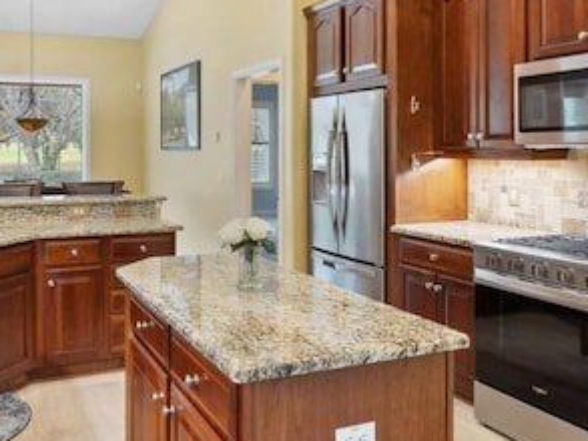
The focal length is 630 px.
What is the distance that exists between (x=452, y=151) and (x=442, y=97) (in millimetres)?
338

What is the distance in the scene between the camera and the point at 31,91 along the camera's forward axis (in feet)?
25.2

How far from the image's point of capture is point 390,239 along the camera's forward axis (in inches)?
151

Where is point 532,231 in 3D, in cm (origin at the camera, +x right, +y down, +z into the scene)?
(133, 4, 378)

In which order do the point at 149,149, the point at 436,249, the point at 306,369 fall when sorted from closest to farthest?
the point at 306,369, the point at 436,249, the point at 149,149

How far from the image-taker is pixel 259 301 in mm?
2059

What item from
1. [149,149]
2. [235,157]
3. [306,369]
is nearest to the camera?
[306,369]

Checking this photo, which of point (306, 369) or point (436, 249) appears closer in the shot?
point (306, 369)

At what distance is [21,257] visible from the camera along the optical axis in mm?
3387

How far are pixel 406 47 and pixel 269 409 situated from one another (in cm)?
275

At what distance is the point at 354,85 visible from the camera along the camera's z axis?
4.01 metres

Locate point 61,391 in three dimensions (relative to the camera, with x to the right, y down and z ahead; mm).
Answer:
(-1351, 982, 3591)

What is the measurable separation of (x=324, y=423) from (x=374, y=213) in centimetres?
236

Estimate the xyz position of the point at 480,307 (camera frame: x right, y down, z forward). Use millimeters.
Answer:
(908, 418, 3316)

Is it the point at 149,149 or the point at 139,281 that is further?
the point at 149,149

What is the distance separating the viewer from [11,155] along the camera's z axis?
844 centimetres

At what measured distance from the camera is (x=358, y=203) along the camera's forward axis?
13.1 ft

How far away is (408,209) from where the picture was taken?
389 cm

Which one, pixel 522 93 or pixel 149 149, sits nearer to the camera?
pixel 522 93

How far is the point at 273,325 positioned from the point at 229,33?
14.0 feet

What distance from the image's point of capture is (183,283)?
2263 millimetres

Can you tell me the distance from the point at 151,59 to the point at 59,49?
1.38 m

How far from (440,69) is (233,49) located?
87.7 inches
